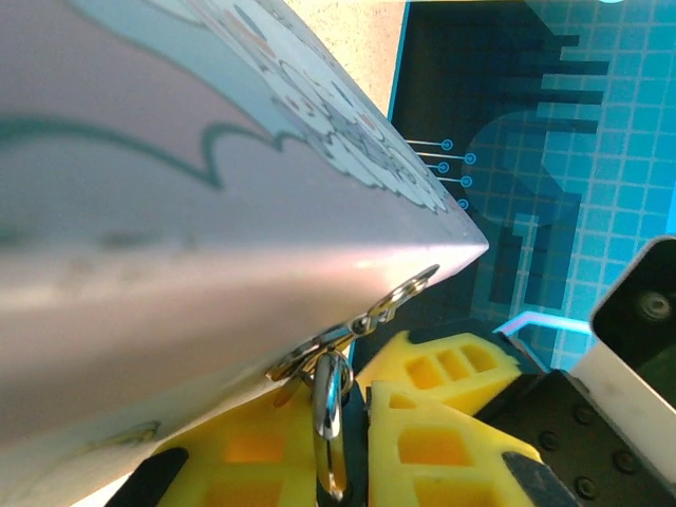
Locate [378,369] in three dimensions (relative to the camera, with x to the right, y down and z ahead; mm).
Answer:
(12, 35, 122)

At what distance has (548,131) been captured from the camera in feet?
2.04

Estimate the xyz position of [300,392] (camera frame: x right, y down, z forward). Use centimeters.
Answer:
(-0.7, 2.8, 8.2)

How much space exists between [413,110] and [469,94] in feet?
0.30

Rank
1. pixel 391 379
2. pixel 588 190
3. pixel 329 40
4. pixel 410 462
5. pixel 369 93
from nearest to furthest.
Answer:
1. pixel 410 462
2. pixel 391 379
3. pixel 329 40
4. pixel 369 93
5. pixel 588 190

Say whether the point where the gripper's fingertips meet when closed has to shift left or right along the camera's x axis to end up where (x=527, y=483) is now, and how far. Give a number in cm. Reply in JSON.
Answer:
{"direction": "right", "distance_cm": 2.4}

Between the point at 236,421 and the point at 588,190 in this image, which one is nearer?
the point at 236,421

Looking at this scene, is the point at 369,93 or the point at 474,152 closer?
the point at 369,93

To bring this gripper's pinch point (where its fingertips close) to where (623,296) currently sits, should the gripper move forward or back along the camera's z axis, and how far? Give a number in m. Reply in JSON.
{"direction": "forward", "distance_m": 0.040}

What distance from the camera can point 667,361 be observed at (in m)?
0.12

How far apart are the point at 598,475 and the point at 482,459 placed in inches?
3.94

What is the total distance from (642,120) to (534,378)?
0.62m

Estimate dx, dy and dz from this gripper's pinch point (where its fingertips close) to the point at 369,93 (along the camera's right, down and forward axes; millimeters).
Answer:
(38, -235, 424)

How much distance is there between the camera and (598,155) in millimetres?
601

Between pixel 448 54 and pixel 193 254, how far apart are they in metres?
0.73

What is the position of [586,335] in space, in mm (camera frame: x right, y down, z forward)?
(368, 122, 603)

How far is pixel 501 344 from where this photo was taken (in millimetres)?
146

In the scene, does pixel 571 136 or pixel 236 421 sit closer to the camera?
pixel 236 421

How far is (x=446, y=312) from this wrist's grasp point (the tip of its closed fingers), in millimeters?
604

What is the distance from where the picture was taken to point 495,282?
2.115 ft

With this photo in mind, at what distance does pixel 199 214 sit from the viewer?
44 mm

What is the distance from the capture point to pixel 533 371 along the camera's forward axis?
145 mm

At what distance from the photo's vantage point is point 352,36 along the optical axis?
0.43 metres

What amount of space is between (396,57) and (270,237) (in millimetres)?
680

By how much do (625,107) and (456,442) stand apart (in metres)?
0.70

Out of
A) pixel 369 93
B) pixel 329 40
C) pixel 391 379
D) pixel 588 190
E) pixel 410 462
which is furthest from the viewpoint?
pixel 588 190

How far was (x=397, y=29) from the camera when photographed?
0.60m
